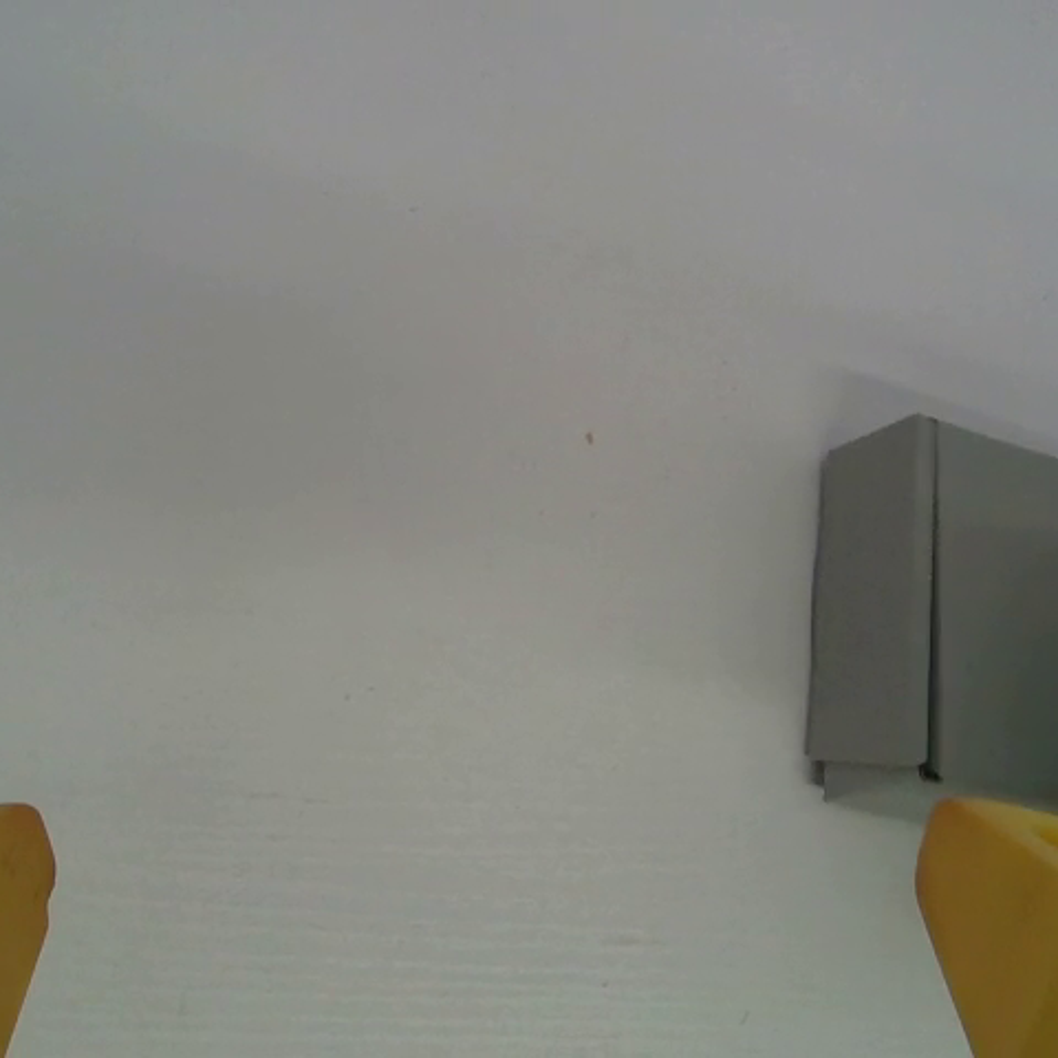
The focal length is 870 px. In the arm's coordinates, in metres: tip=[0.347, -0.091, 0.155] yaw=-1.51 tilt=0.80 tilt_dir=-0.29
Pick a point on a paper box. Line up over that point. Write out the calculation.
Paper box: at (988, 618)
Spot straight below the gripper: (288, 811)
Gap right in the picture: about 0.166 m
Gap up in the picture: about 0.048 m
Picture right, in the arm's axes = (cos(yaw), sin(yaw)) = (cos(-1.51), sin(-1.51)) = (0.061, -0.998)
Picture up, in the arm's axes = (-sin(yaw), cos(yaw)) = (0.998, 0.061)
Move = gap right * picture right + gap up * picture up = 0.166 * (0.061, -0.998) + 0.048 * (0.998, 0.061) = (0.058, -0.163) m
Goal = tip + move = (0.347, -0.091) + (0.058, -0.163) = (0.405, -0.254) m
Distance to move = sqrt(0.058^2 + (-0.163)^2) = 0.173 m
Lined up already (within 0.02 m)? 0.173 >= 0.02, so no
